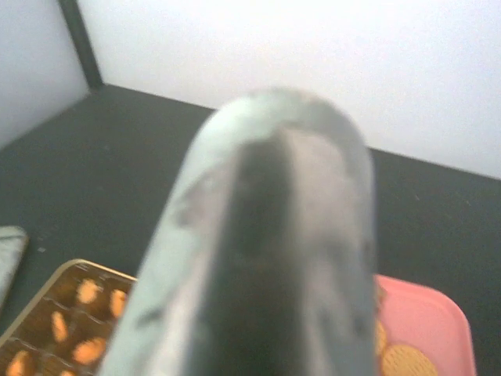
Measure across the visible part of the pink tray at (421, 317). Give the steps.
Actual size ≈ 7.6 cm
Edge pixels: (385, 327), (468, 324)
Apparent size = √((468 - 385)² + (327 - 324)²) = 83 px
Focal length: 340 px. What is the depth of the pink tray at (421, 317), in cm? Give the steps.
Depth = focal length · actual size / apparent size = 340 · 7.6 / 83 = 31.1 cm
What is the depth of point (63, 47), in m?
0.764
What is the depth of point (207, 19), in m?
0.600
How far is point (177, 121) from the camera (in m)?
0.661
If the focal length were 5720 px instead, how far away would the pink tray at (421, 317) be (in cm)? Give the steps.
Depth = focal length · actual size / apparent size = 5720 · 7.6 / 83 = 523.8 cm
